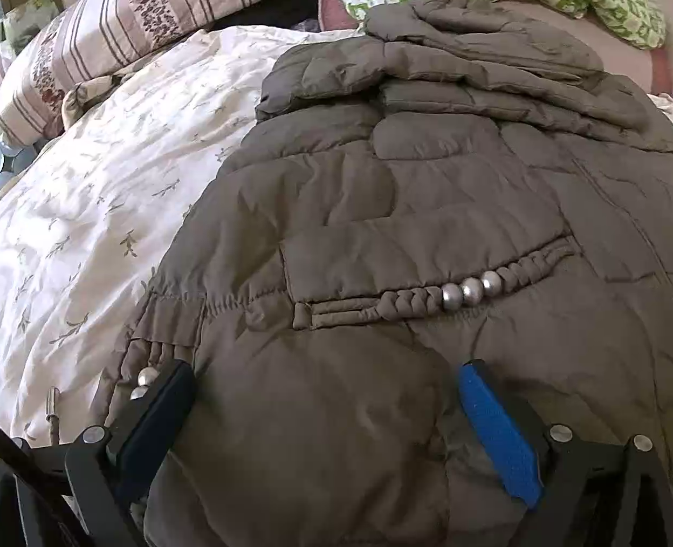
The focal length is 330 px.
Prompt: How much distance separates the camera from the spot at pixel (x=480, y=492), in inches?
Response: 2.8

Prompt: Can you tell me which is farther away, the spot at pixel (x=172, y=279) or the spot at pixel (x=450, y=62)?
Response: spot at pixel (x=450, y=62)

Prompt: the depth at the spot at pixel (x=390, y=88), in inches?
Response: 9.0

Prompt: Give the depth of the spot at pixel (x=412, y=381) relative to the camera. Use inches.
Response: 4.0

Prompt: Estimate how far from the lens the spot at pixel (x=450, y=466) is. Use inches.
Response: 3.2

